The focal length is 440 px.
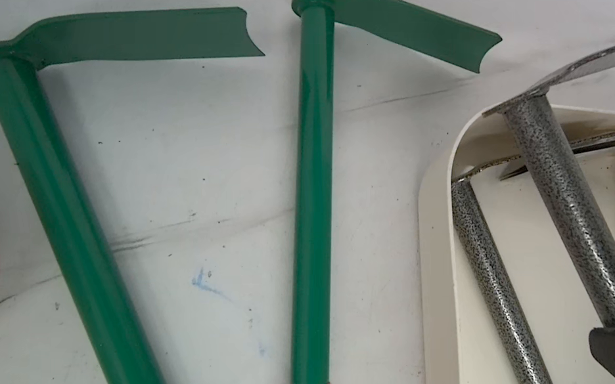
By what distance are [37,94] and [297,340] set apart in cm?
18.2

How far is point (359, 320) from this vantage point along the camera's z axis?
0.966 feet

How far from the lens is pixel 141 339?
26.3 centimetres

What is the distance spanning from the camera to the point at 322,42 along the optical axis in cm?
29.3

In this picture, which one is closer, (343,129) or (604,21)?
(343,129)

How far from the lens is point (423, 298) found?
0.947 ft

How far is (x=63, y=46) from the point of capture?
0.277 m

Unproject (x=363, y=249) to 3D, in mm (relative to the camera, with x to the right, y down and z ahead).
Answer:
(40, 36, 301)

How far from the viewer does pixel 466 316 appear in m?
0.302

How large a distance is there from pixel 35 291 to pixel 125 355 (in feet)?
0.198

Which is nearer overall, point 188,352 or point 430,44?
point 188,352

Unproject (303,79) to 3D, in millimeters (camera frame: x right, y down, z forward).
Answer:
(0, -67, 290)

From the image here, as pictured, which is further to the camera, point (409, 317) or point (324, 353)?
point (409, 317)

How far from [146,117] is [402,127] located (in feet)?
0.530

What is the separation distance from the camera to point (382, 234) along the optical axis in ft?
0.999

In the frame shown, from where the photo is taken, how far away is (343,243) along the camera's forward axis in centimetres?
30.0

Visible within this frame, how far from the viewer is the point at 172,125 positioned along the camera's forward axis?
0.298 metres

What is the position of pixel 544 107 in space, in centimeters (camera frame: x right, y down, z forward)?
(10.9, -3.7, 18.4)

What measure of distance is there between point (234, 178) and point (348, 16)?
0.128 metres

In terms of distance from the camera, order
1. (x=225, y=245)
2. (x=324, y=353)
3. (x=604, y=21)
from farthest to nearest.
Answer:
(x=604, y=21) → (x=225, y=245) → (x=324, y=353)

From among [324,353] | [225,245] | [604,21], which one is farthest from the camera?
[604,21]

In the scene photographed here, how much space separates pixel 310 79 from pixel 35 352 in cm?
19.6

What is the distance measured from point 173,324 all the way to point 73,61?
15.1cm
